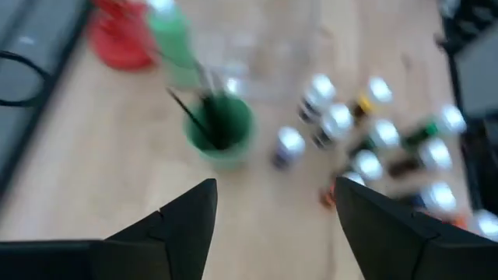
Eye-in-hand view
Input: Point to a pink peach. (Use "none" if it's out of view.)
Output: none
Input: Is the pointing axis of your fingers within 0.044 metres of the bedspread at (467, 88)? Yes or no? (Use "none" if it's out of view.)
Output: none
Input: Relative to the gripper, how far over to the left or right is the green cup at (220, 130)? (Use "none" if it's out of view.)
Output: left by 0.054 metres
